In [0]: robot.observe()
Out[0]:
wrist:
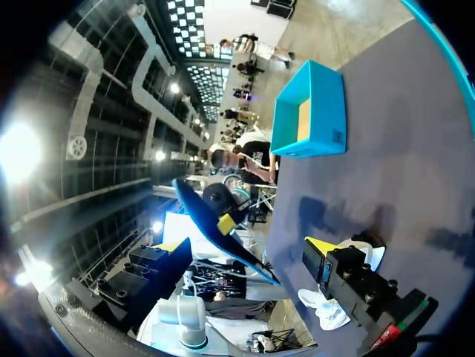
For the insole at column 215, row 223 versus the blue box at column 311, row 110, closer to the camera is the insole.
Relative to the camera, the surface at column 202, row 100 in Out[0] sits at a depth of 7174 millimetres.
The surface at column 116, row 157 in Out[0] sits 4006 millimetres from the camera.
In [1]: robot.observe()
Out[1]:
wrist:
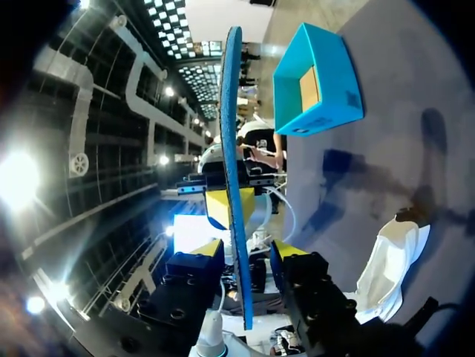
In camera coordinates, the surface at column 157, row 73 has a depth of 4815 millimetres.
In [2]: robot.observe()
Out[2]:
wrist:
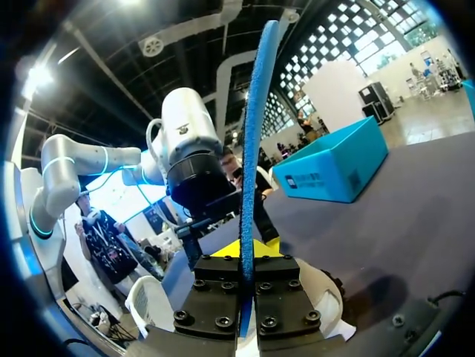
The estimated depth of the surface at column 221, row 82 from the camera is 5500 millimetres.
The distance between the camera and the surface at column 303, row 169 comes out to 440 millimetres.
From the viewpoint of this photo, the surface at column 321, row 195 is 426 millimetres away.
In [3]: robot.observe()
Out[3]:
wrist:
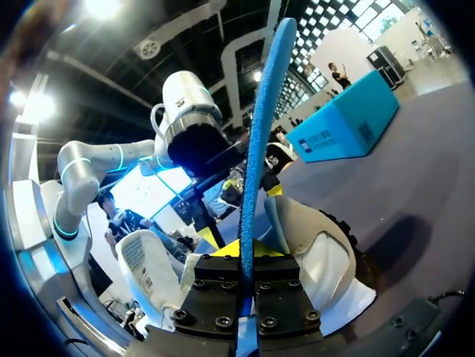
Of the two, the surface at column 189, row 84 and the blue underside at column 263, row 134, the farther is the surface at column 189, row 84.
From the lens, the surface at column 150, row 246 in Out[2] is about 2780 millimetres away.
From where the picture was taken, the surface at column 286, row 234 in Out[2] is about 385 millimetres away.
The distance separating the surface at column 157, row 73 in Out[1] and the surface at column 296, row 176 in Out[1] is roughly 7631 millimetres.
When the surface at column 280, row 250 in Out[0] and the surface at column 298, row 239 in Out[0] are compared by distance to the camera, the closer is the surface at column 298, row 239 in Out[0].
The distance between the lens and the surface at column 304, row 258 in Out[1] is 85 millimetres.
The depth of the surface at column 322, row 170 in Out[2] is 365 millimetres.
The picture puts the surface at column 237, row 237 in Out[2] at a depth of 558 millimetres.
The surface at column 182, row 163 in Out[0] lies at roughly 7261 millimetres from the camera.
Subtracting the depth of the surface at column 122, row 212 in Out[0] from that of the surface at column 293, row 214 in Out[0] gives -3737 millimetres.
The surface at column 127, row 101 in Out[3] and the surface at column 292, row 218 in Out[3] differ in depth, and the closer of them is the surface at column 292, row 218 in Out[3].
